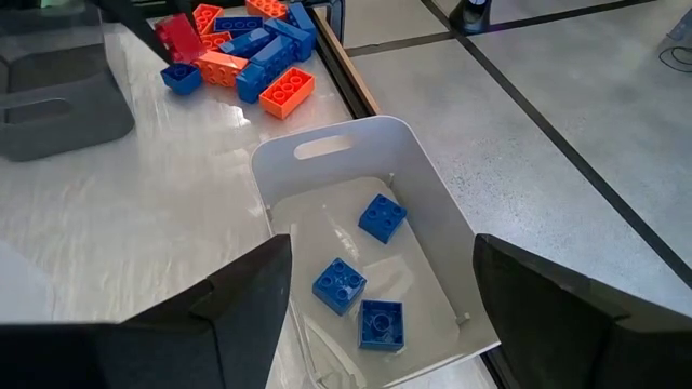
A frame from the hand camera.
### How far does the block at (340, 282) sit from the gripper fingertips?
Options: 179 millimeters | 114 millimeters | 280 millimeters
179 millimeters

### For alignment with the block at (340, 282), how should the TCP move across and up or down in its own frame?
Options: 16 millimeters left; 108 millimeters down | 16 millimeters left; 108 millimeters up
16 millimeters left; 108 millimeters down

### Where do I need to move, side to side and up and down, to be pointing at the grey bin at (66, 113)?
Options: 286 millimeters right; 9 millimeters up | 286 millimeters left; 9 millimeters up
286 millimeters left; 9 millimeters up

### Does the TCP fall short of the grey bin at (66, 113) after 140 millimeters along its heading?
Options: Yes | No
Yes

